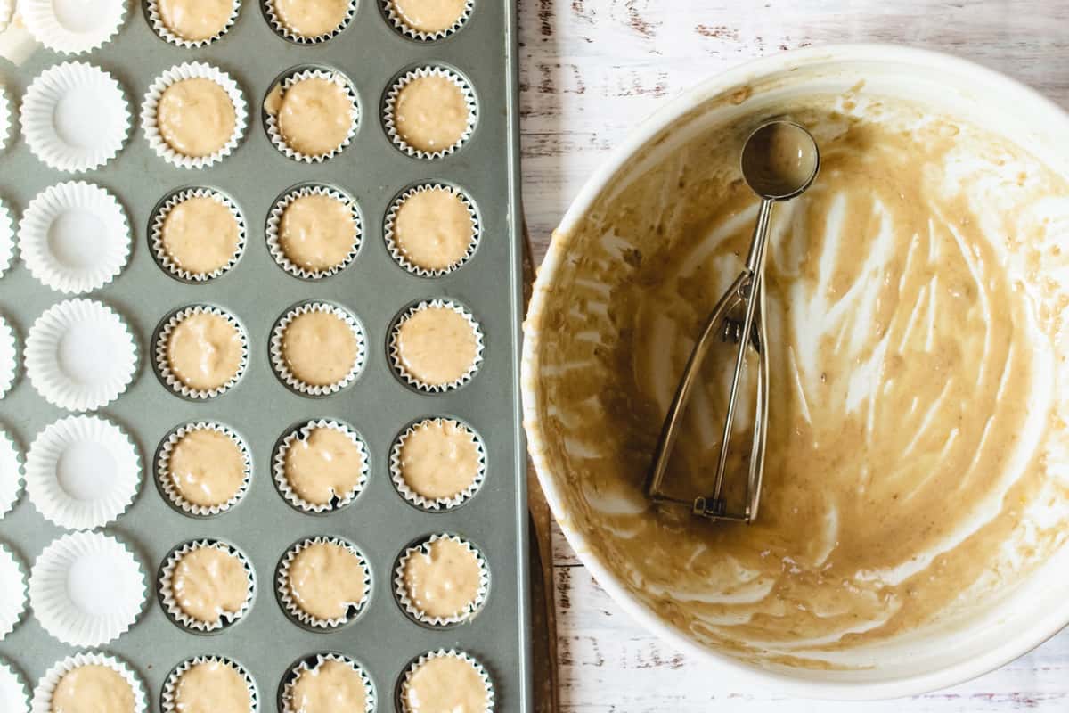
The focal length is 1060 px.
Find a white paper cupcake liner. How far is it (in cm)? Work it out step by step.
Location: (86, 589)
Edges: (30, 594), (144, 583)
Span in pixels = √((144 − 30)² + (594 − 583)²) = 115 px
Physical span ≈ 5.3 cm
Depth = focal length × physical span / span in pixels = 1060 × 5.3 / 115 = 48.9 cm
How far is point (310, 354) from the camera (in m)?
0.492
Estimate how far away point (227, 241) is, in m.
0.497
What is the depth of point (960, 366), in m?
0.447
